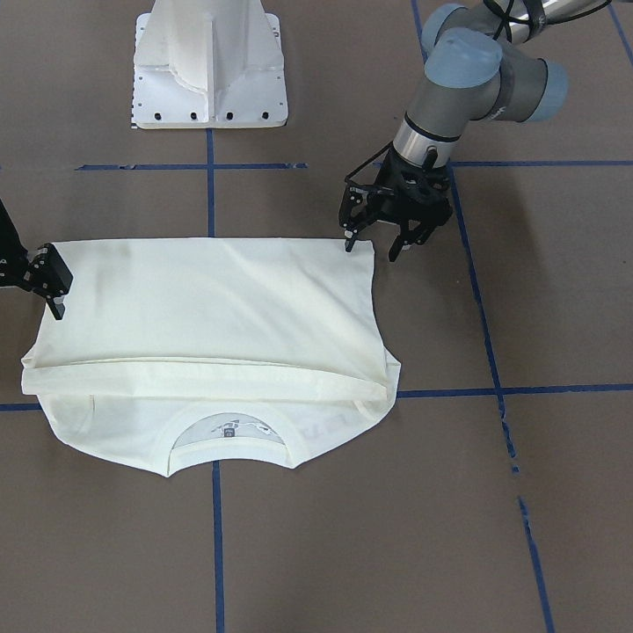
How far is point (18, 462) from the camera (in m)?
0.786
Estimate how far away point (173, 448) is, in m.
0.796
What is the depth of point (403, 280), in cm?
92.6
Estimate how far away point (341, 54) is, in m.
1.125
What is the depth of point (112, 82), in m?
1.069
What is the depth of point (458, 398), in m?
0.849
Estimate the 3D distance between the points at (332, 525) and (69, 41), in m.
0.942
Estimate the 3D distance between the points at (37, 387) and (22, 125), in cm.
48.5
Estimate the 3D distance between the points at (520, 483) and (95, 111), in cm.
87.9
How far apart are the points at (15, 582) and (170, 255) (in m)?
0.473
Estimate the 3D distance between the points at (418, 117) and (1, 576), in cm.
74.9
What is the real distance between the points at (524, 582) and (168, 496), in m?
0.455
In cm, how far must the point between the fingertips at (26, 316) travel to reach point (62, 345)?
8.2
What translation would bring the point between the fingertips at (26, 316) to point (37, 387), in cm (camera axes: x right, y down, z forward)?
0.4, 9.1, 2.6
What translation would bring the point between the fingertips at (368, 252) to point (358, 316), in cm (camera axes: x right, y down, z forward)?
-2.6, 9.8, -5.9
